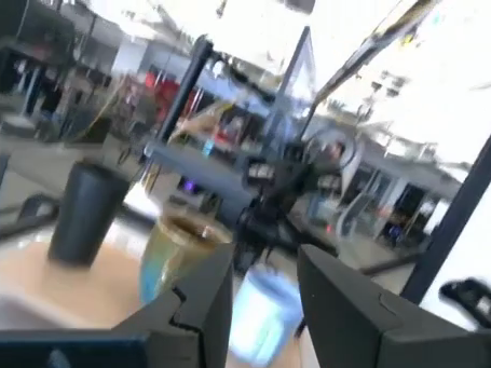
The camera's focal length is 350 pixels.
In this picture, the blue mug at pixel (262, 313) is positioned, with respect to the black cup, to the right.
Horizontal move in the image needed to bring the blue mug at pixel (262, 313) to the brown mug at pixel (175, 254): left.
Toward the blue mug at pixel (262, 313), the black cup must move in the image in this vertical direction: down.
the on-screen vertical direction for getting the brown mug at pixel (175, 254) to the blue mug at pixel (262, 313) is down
